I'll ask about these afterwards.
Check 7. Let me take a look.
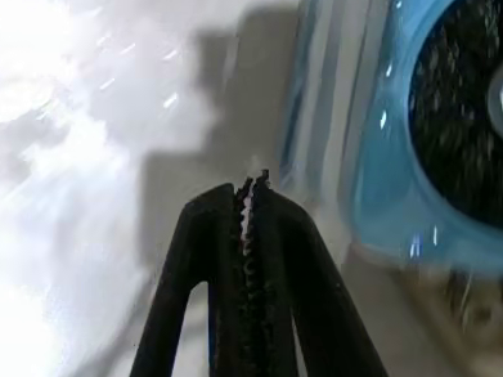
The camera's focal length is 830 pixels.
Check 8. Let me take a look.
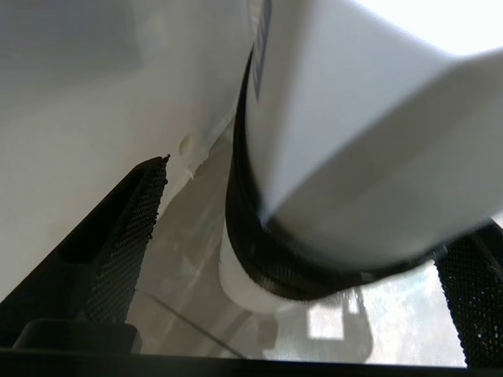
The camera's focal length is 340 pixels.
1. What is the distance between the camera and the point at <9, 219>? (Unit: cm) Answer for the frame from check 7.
I'd estimate 37.9cm.
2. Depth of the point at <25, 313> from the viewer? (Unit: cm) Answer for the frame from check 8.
It's roughly 6.5cm from the lens.
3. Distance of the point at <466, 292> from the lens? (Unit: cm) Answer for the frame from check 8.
The camera is 8.4cm from the point at <466, 292>.
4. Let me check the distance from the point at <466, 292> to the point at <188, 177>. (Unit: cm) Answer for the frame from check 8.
Around 23.6cm, point to point.
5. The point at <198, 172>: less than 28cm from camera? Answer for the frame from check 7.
no
